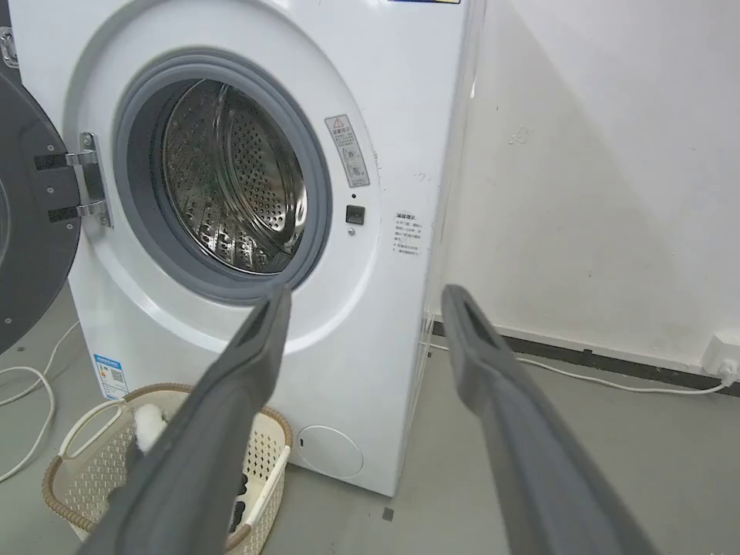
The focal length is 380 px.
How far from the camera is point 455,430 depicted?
787 millimetres

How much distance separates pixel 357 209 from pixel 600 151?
63.4 cm

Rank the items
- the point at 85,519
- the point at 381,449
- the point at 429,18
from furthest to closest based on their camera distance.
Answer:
the point at 381,449 → the point at 85,519 → the point at 429,18

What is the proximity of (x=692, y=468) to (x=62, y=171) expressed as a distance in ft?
3.900

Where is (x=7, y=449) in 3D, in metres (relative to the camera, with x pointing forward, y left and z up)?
(0.647, 0.666, -0.317)

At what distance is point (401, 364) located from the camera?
19.50 inches

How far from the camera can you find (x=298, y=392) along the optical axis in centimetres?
56.8

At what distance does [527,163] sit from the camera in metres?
0.845

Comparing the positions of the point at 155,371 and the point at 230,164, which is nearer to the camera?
the point at 155,371

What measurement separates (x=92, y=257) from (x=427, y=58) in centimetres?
58.1

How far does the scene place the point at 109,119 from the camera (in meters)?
0.502

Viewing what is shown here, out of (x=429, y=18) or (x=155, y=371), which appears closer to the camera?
(x=429, y=18)

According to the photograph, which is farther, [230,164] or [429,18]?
[230,164]

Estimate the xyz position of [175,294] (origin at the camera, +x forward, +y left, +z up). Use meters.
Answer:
(0.589, 0.309, -0.027)

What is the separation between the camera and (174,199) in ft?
2.037

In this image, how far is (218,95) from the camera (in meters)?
0.632

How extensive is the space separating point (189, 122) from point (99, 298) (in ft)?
1.090

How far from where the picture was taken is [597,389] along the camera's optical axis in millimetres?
926

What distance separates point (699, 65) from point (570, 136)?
0.243 metres

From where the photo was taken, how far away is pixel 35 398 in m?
0.763

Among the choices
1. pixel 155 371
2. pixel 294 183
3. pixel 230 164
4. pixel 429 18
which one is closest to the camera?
pixel 429 18

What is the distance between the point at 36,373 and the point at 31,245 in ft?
1.747

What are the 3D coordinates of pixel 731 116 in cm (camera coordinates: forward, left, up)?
(71.2, -68.8, 30.8)
